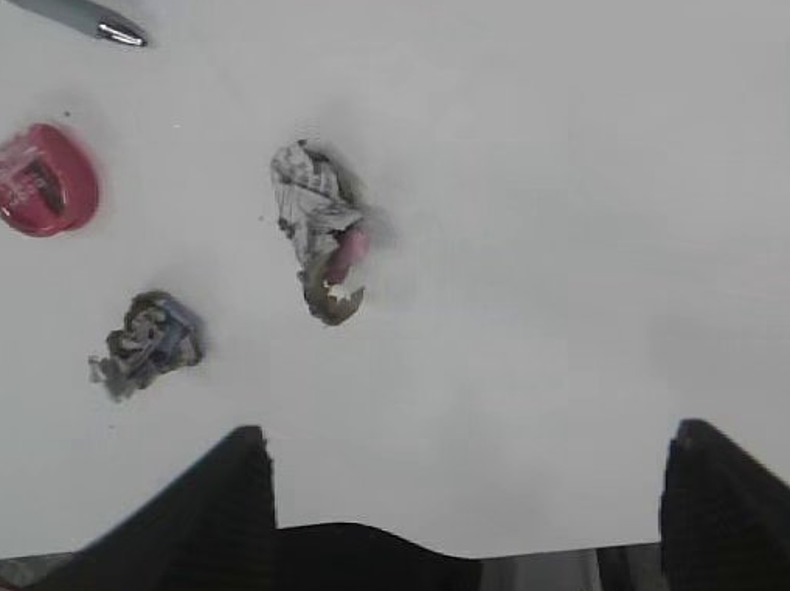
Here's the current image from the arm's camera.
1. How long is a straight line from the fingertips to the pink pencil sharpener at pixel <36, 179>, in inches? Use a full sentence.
The Euclidean distance from the gripper fingertips to the pink pencil sharpener at pixel <36, 179> is 9.9 inches.
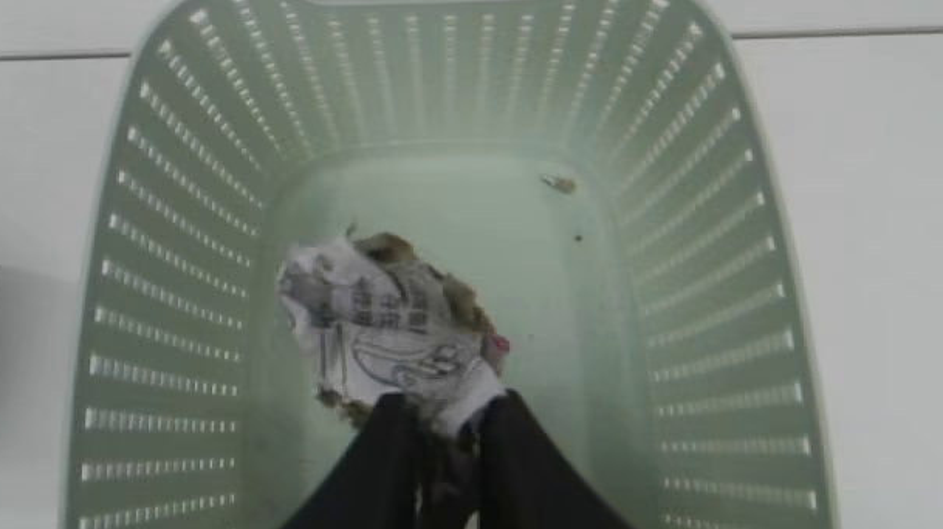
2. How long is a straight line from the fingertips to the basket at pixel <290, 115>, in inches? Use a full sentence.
The Euclidean distance from the gripper fingertips to the basket at pixel <290, 115> is 5.8 inches.
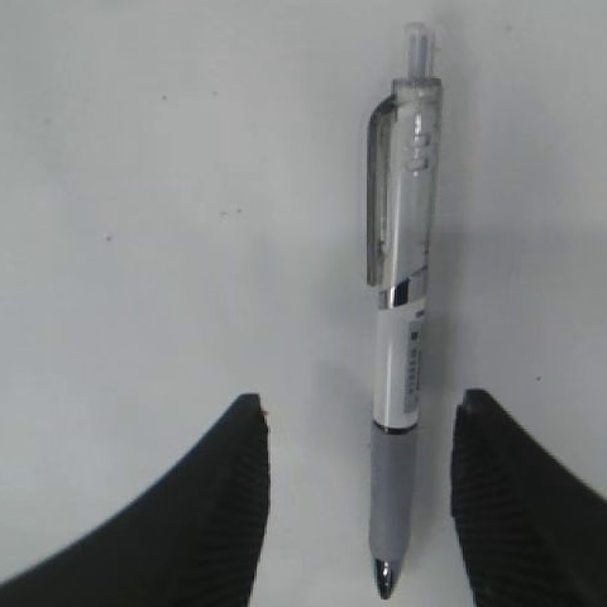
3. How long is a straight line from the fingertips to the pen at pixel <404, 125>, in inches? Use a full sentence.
The Euclidean distance from the gripper fingertips to the pen at pixel <404, 125> is 2.4 inches.
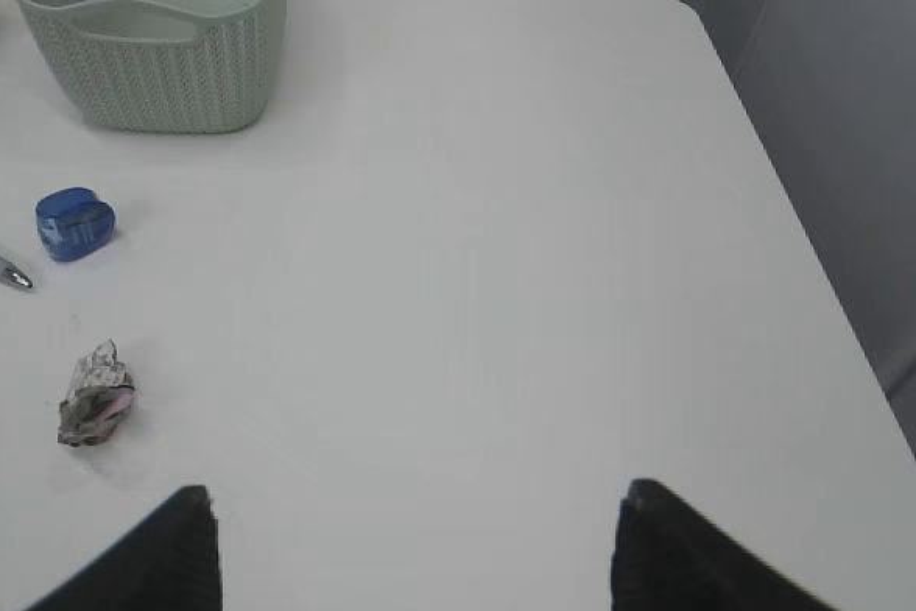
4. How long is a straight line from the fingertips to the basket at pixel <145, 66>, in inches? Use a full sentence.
The Euclidean distance from the gripper fingertips to the basket at pixel <145, 66> is 16.7 inches.
